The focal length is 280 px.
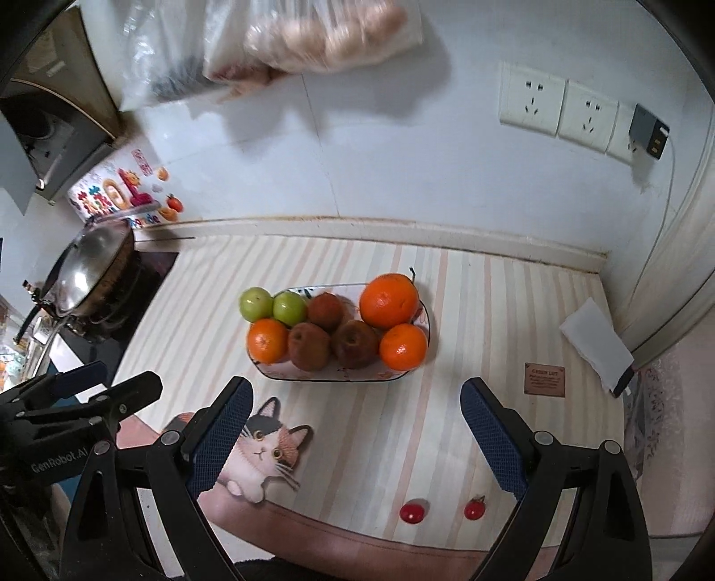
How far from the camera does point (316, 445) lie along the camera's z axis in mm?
333

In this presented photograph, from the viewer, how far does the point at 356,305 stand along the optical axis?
436 mm

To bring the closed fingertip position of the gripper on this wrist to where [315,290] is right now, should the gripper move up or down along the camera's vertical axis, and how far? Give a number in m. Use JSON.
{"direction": "up", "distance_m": 0.057}

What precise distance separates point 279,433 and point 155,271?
0.575 m

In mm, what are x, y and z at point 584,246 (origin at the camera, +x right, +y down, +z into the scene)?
(431, -106, 379)

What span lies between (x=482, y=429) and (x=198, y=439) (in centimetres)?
9.8

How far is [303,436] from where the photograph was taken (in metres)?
0.342

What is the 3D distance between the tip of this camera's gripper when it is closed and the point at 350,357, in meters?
0.217

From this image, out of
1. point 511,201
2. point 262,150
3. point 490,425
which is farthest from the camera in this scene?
point 262,150

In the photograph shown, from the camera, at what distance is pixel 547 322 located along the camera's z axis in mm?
371

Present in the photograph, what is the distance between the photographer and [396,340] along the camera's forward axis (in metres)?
0.332

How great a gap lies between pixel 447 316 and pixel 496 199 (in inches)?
8.14

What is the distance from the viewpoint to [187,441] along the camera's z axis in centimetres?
6.6

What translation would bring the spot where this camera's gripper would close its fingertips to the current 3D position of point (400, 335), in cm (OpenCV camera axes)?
(5.4, 0.2, 20.4)

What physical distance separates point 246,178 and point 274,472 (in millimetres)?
507

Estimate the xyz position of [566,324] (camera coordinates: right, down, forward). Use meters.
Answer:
(0.344, 0.034, 0.352)

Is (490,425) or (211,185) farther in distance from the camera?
(211,185)

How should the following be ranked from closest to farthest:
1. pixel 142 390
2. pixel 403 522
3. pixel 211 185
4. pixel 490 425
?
pixel 490 425 < pixel 142 390 < pixel 403 522 < pixel 211 185

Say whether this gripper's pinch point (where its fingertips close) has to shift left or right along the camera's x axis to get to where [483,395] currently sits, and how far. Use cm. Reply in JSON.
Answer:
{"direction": "right", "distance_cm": 4.7}

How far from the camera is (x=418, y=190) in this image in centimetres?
41.6

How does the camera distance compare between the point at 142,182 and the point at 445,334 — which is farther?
the point at 142,182

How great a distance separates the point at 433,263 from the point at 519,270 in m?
0.163

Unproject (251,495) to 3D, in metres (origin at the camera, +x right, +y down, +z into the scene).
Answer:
(-0.144, 0.267, 0.297)

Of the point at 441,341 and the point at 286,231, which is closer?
the point at 441,341

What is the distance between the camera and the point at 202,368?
1.390 ft

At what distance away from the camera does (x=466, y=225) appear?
0.445m

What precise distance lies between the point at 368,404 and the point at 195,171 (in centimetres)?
55.9
